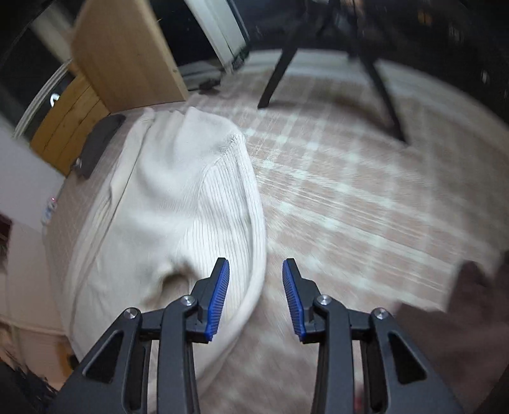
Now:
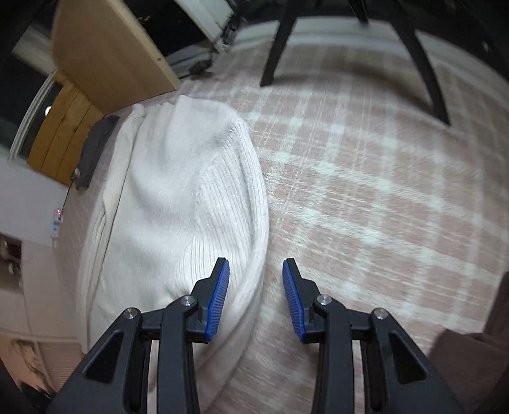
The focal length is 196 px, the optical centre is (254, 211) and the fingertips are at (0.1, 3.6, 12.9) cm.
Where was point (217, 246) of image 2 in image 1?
[214, 227]
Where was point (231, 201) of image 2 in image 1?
[227, 193]
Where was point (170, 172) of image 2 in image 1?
[176, 169]
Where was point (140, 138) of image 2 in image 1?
[149, 138]
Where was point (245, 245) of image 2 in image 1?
[237, 227]
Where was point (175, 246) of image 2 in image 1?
[175, 226]
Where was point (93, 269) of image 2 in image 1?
[89, 251]
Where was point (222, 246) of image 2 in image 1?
[218, 226]
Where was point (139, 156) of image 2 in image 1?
[147, 153]
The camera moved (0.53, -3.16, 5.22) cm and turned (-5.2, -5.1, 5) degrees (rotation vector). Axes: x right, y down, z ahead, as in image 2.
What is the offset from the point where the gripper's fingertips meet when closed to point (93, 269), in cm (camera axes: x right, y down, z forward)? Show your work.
Match in image 1: (89, 251)
Lens distortion: too large to triangulate
Depth ≈ 21.1 cm
Right of the camera ≈ -24.5 cm
Down from the camera ≈ 8.8 cm
Offset = (right, down, depth) - fingertips = (-24.5, 8.8, 21.1) - (0.1, 3.6, 12.9) = (-24.6, 5.2, 8.2) cm
Between the fingers? no
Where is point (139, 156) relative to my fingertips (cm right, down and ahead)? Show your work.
Match in image 1: (147, 153)
Lens distortion: too large to triangulate
Depth ≈ 23.4 cm
Right of the camera ≈ -16.3 cm
Down from the camera ≈ -7.8 cm
Offset = (right, down, depth) - fingertips = (-16.3, -7.8, 23.4) - (0.1, 3.6, 12.9) = (-16.4, -11.4, 10.5) cm
Between the fingers? no
